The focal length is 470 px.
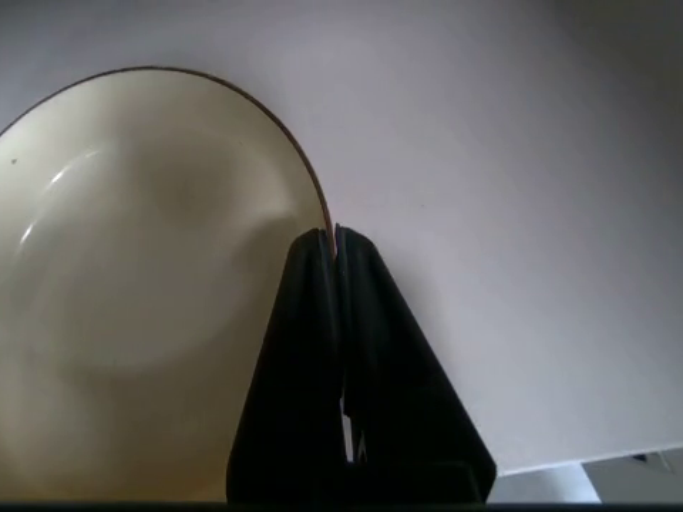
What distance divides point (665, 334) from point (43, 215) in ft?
0.666

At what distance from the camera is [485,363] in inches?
5.78

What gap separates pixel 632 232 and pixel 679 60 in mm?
62

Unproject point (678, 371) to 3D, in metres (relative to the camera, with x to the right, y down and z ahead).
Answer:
(0.096, 0.033, 0.143)

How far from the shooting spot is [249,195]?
0.147 meters

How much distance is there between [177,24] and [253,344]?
0.136m

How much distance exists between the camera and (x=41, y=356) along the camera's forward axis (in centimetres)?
14.5

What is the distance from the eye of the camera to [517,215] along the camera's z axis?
15.7 cm

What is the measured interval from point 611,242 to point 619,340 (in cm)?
3.0

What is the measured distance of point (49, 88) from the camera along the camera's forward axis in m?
0.183

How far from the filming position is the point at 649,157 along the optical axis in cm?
15.8

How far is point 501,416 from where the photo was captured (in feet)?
0.469

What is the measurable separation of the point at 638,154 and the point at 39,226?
0.663ft

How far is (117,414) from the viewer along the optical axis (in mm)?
143

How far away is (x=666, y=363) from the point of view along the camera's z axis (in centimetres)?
14.4

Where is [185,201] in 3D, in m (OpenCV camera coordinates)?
(-0.052, -0.018, 0.153)

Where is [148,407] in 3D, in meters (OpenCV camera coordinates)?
(-0.062, 0.049, 0.144)

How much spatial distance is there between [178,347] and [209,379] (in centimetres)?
1.5
